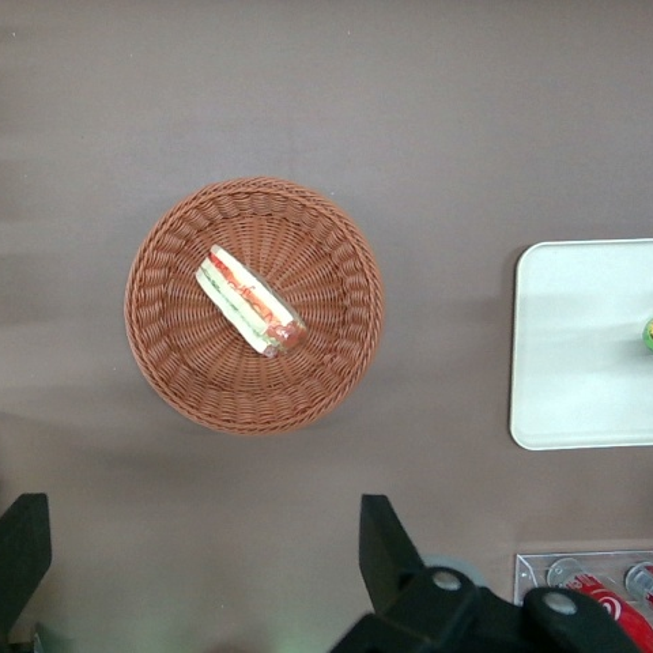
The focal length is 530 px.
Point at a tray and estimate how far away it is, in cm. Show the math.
Location: (585, 342)
Opposite edges: (594, 241), (594, 446)
Size in the image = 446 - 241 = 205 px
Actual size ≈ 25.3 cm
Distance = focal length * actual size / size in the image = 530 * 25.3 / 205 = 65.4 cm
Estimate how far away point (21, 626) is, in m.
0.717
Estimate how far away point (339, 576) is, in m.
0.677
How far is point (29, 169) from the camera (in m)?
0.592
